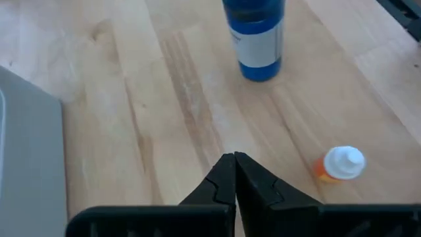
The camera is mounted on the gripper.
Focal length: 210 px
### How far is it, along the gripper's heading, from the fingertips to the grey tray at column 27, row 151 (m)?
0.052 m

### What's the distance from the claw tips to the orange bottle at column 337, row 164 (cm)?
5.3 cm

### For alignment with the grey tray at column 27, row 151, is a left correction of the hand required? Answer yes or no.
yes

